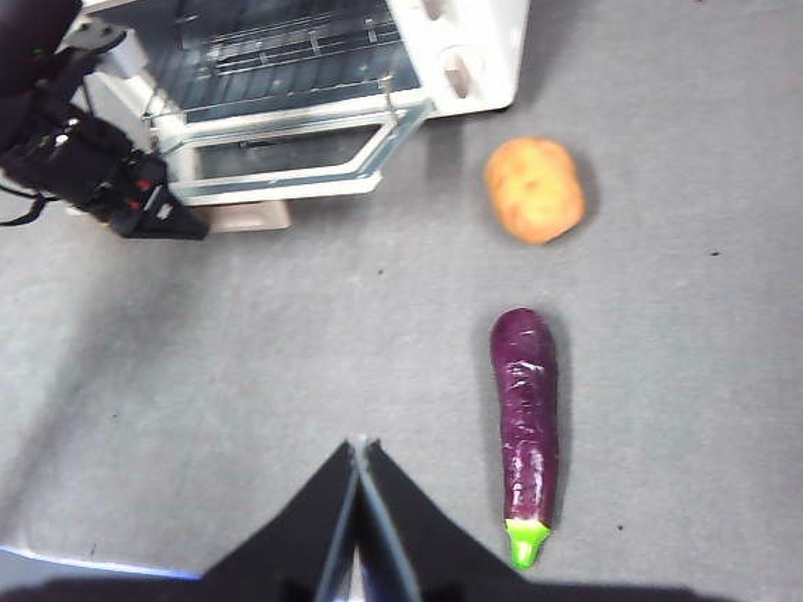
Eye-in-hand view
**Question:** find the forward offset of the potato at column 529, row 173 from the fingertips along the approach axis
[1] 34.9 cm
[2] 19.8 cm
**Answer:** [1]

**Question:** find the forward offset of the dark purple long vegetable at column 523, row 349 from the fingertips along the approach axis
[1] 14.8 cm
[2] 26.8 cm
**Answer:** [2]

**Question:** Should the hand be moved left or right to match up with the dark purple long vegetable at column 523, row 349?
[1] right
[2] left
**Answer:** [1]

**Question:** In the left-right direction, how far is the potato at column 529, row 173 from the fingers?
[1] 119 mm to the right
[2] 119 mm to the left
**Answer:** [1]

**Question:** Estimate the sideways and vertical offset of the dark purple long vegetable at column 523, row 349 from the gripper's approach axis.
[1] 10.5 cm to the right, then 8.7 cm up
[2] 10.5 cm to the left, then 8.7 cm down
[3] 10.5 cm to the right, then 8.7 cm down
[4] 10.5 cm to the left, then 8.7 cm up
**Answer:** [3]

